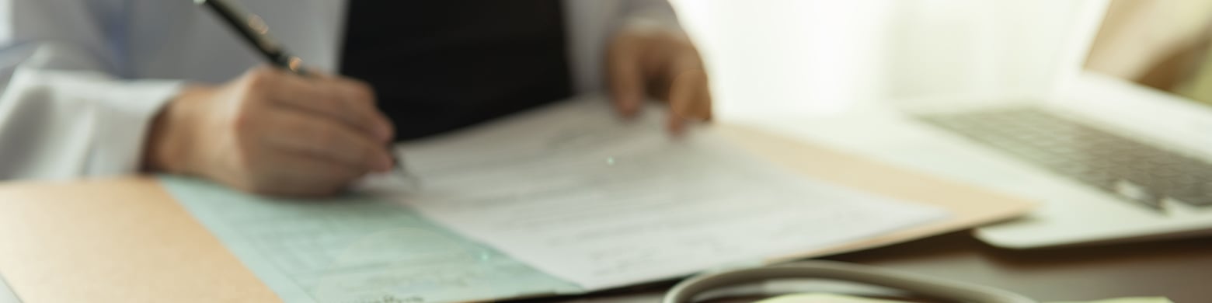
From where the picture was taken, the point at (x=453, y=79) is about 102.0 centimetres away.
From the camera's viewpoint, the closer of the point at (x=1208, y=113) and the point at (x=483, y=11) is the point at (x=1208, y=113).
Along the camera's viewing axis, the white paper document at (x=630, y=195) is 78.4 centimetres out.
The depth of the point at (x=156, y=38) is 92.7 centimetres.
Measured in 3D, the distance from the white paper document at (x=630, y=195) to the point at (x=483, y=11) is 29.1 centimetres.
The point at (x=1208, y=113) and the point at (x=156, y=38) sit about 57.2 centimetres from each other.
